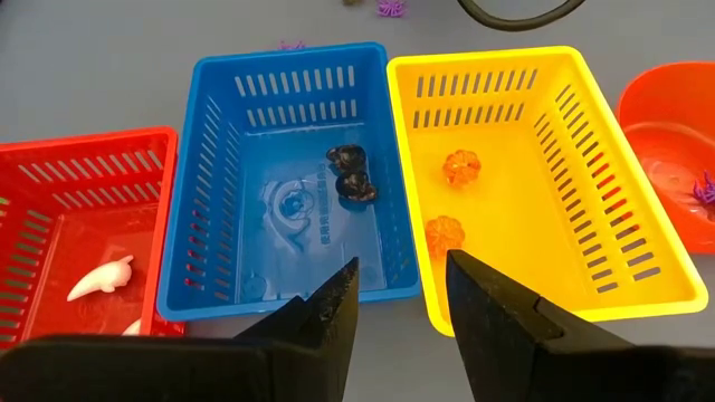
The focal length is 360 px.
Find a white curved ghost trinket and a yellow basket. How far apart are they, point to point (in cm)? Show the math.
White curved ghost trinket: pixel (110, 275), depth ~ 19.8 cm
Yellow basket: pixel (560, 212), depth ~ 21.8 cm
Gap in the image plane ~ 26.1 cm
Depth gap = 21.8 - 19.8 = 2.0 cm
Total distance = sqrt(gap in the image plane**2 + depth gap**2) = sqrt(26.1**2 + 2.0**2) = 26.2 cm
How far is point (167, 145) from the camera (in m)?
0.194
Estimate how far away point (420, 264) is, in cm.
15.1
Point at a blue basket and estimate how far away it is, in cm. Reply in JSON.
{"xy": [264, 235], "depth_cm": 22.0}
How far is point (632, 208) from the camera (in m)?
0.172
